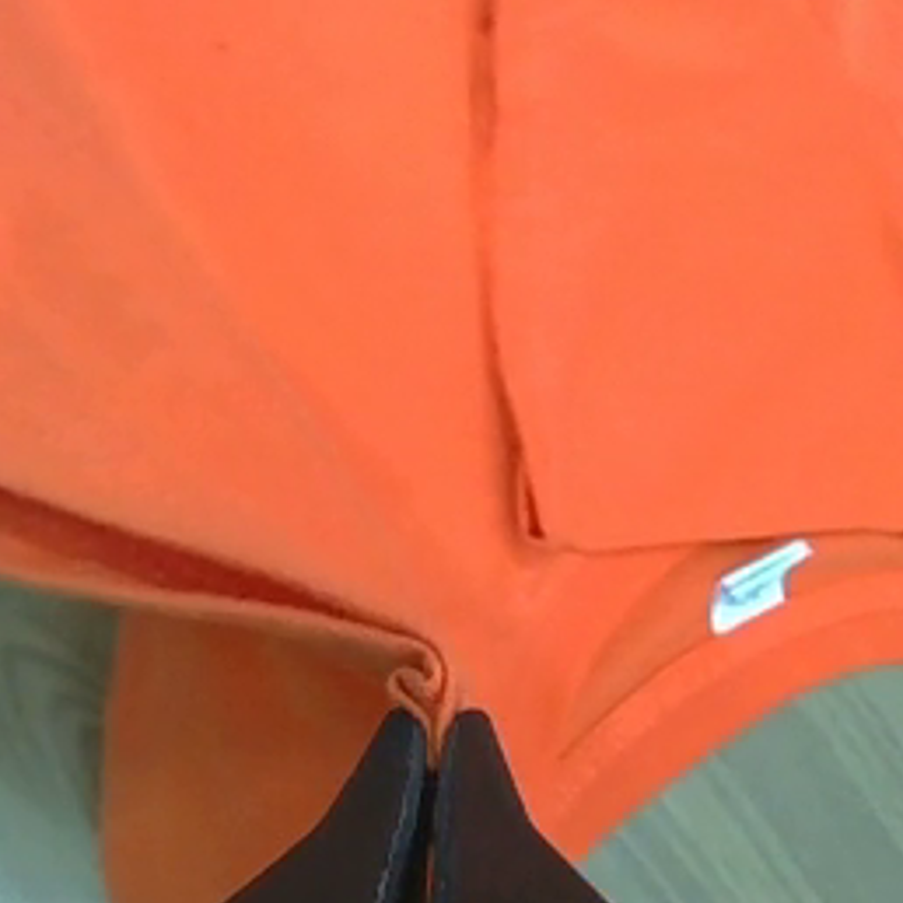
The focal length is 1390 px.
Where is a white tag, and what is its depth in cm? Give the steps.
Position in the image: (750, 589)
Edge pixels: (713, 612), (808, 559)
Apparent size = √((808 - 713)² + (612 - 559)²) = 109 px
Actual size ≈ 3.3 cm
Depth = focal length × actual size / apparent size = 1390 × 3.3 / 109 = 42.1 cm
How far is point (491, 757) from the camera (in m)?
0.130
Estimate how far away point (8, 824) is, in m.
0.320
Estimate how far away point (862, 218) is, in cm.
40.4
